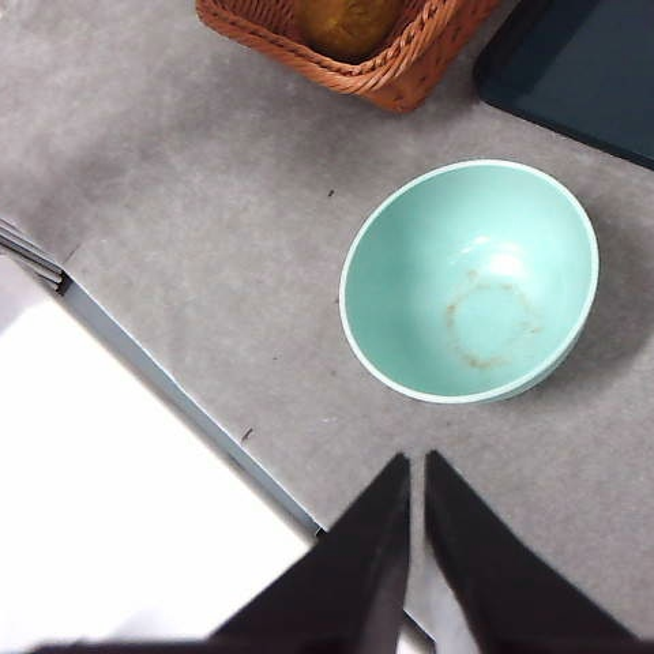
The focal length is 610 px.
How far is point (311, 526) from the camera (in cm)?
31.8
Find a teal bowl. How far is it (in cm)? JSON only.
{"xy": [468, 285], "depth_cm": 33.2}
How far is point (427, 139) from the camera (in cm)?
38.3
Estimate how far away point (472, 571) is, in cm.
7.9
